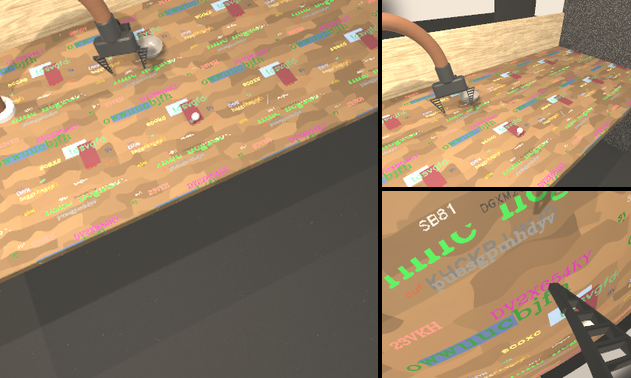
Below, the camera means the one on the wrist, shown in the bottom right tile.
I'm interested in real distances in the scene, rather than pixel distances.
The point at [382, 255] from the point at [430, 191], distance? They're about 5.3 centimetres apart.
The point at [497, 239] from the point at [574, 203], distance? They're about 7.3 centimetres apart.
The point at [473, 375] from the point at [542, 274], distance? They're about 20.8 centimetres apart.
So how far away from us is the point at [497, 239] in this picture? Estimated at 13.8 centimetres.
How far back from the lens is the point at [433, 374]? Somewhere near 24.2 centimetres.
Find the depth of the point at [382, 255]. Close to 10.7 centimetres.
